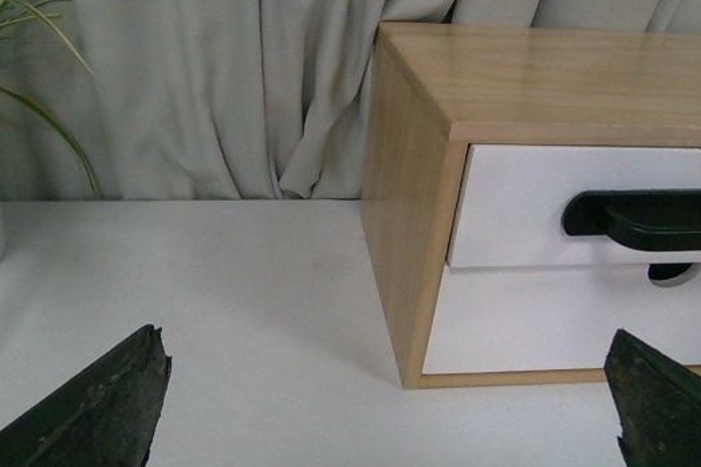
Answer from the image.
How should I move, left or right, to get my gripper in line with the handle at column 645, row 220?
Right.
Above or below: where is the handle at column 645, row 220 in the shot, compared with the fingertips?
Above.
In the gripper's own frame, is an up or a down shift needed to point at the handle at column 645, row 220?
Down.
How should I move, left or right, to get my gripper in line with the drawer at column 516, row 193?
Right.
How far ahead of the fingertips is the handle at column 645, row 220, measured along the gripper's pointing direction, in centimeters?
18.3 cm.
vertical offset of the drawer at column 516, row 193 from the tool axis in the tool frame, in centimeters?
Down 5.7 cm.
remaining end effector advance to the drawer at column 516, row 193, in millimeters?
196 mm.
